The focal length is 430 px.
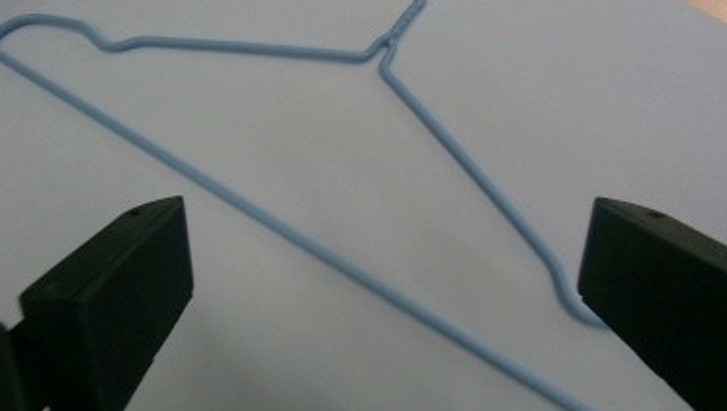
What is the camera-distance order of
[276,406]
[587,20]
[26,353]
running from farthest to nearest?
1. [587,20]
2. [276,406]
3. [26,353]

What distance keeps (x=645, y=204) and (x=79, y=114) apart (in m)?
0.288

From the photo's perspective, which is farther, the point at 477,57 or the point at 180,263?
the point at 477,57

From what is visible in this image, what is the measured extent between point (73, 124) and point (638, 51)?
30.6 cm

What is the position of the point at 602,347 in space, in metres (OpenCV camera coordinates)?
(0.100, 0.059, 0.184)

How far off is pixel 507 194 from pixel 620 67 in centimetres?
10.2

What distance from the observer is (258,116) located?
0.714 feet

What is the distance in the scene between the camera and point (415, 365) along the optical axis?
18.0 centimetres

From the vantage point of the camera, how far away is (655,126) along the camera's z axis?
0.221 m

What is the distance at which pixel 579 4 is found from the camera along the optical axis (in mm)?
246

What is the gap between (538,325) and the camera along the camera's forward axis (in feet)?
0.611

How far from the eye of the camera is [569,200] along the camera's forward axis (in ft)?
0.675

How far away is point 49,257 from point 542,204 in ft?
0.764

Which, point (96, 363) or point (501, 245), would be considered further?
point (501, 245)

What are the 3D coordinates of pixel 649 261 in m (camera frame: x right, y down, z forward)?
(0.052, 0.010, 0.079)

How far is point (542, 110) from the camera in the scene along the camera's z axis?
222 mm

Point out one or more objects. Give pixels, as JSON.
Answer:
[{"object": "hanger", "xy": [321, 157]}]

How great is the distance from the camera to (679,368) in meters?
0.076
